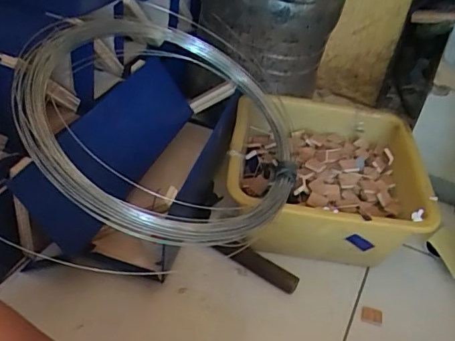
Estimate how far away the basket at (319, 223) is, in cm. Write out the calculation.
Edges: (226, 181), (430, 181)
Physical size ≈ 30.8 cm
Size in pixels = 430 − 226 = 204 px
Focal length ≈ 480 px
Distance = focal length × physical size / size in pixels = 480 × 30.8 / 204 = 72.5 cm
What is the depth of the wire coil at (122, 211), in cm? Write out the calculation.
Edges: (16, 129), (288, 129)
Physical size ≈ 34.5 cm
Size in pixels = 288 − 16 = 272 px
Distance = focal length × physical size / size in pixels = 480 × 34.5 / 272 = 60.9 cm
